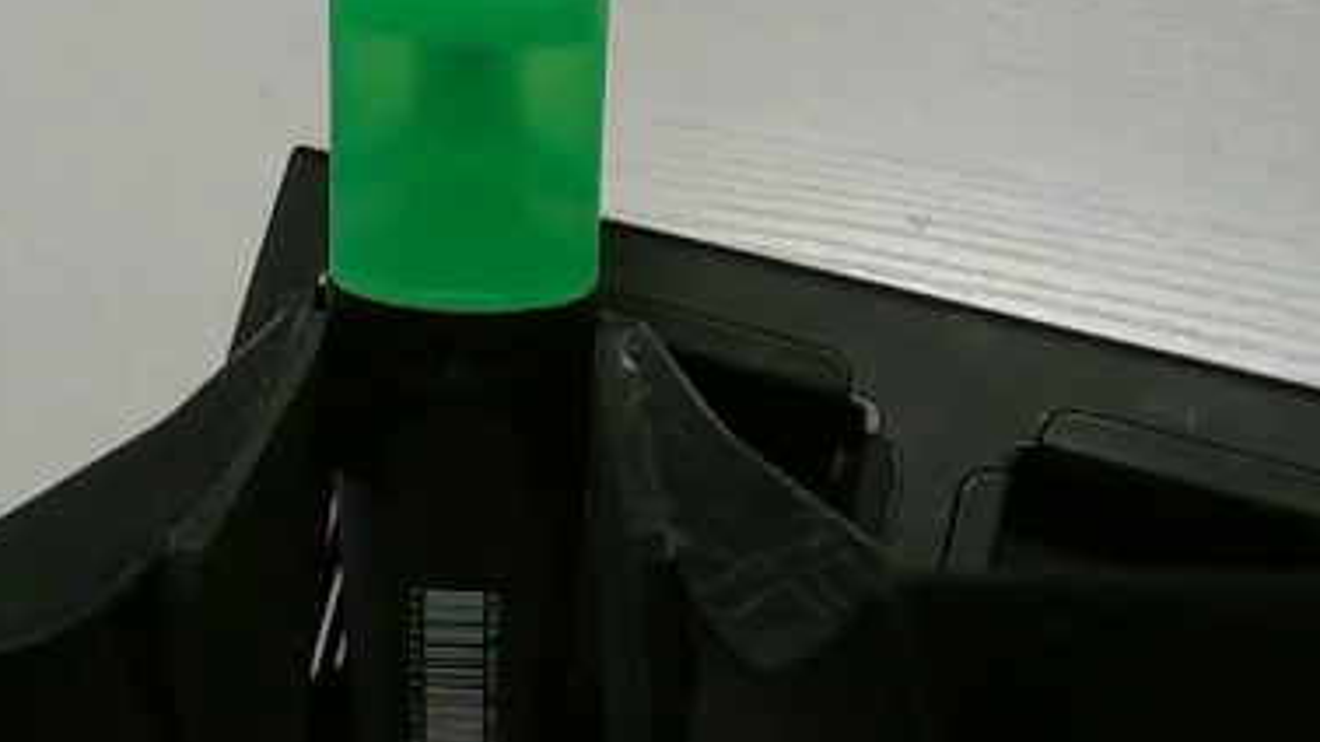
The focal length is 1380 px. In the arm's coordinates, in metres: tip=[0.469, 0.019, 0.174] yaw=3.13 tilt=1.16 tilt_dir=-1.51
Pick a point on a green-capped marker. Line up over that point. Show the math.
Green-capped marker: at (463, 43)
Going straight down, the gripper lands at: (463, 349)
Offset right in the picture ≈ 0.006 m
Offset up in the picture ≈ 0.023 m
Picture right, in the arm's axes = (cos(yaw), sin(yaw)) = (cos(3.13), sin(3.13)) = (-1.000, 0.012)
Picture up, in the arm's axes = (-sin(yaw), cos(yaw)) = (-0.012, -1.000)
Move = offset right × picture right + offset up × picture up = 0.006 × (-1.000, 0.012) + 0.023 × (-0.012, -1.000) = (-0.006, -0.023) m
Target = tip + move = (0.469, 0.019) + (-0.006, -0.023) = (0.463, -0.004) m
Length of the move = √((-0.006)² + (-0.023)²) = 0.024 m
Lined up to begin with (within 0.02 m)? 0.024 ≥ 0.02, so no
